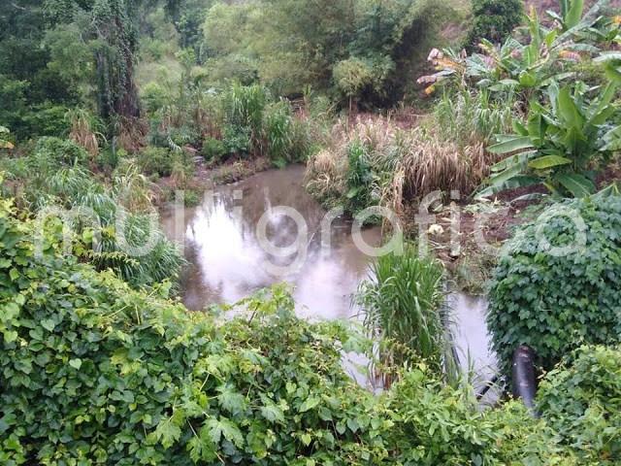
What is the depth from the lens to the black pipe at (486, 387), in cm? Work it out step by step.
Edge pixels: (498, 374), (476, 399)
True size across the line of sight ≈ 25.2 cm
Apparent size = sqrt((498 - 476)^2 + (399 - 374)^2) = 33 px
Focal length ≈ 570 px
Depth = focal length * true size / apparent size = 570 * 25.2 / 33 = 435.3 cm
